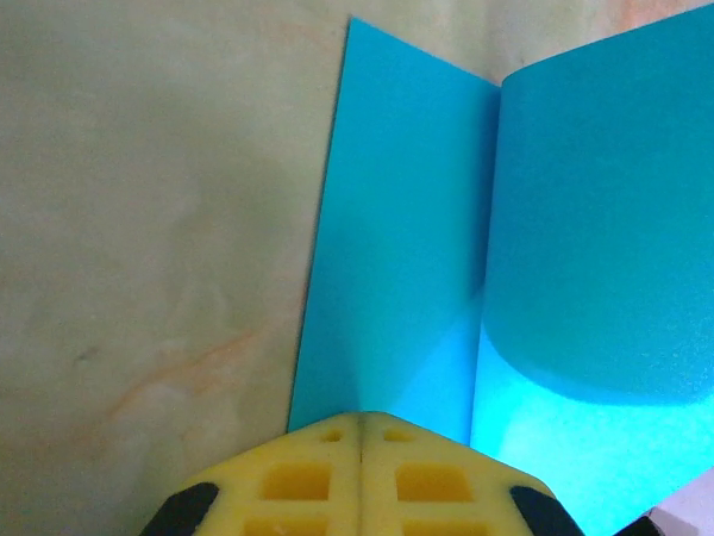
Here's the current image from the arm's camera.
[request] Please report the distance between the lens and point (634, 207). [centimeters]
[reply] Close to 7.1 cm.
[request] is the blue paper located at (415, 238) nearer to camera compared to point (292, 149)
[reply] no
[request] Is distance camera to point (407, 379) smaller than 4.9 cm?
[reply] no
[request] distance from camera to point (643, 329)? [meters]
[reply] 0.072 m, roughly.
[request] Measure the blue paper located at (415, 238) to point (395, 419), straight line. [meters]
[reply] Estimated: 0.034 m.
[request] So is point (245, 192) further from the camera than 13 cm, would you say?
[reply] no
